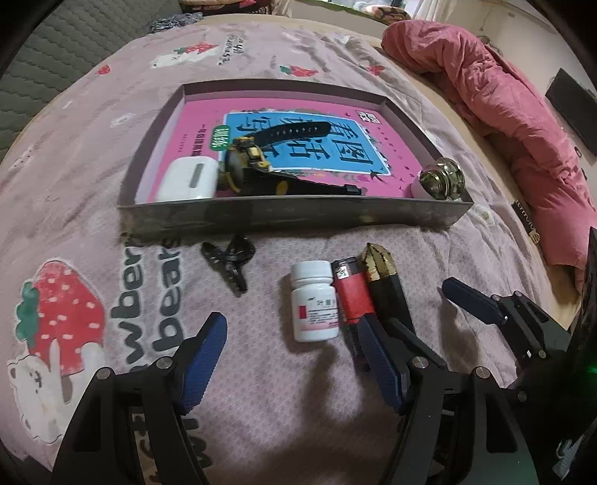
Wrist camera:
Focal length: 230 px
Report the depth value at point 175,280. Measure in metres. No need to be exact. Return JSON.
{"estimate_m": 0.13}
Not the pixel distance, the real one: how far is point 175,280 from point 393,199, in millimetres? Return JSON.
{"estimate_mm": 156}
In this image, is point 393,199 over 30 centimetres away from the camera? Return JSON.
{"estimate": false}
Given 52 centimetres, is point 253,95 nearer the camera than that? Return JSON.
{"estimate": true}
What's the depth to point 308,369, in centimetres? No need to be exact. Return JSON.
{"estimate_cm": 13}
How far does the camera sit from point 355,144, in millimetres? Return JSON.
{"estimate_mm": 227}
